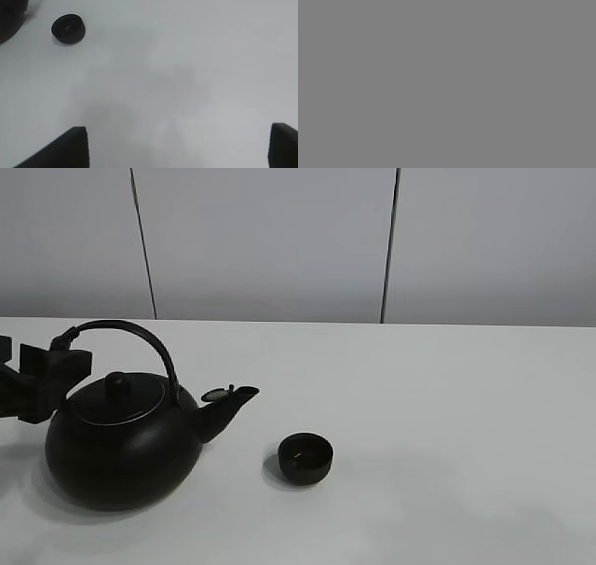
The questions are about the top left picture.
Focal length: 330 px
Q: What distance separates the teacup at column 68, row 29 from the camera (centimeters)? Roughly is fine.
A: 46
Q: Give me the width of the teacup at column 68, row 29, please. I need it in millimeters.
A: 43
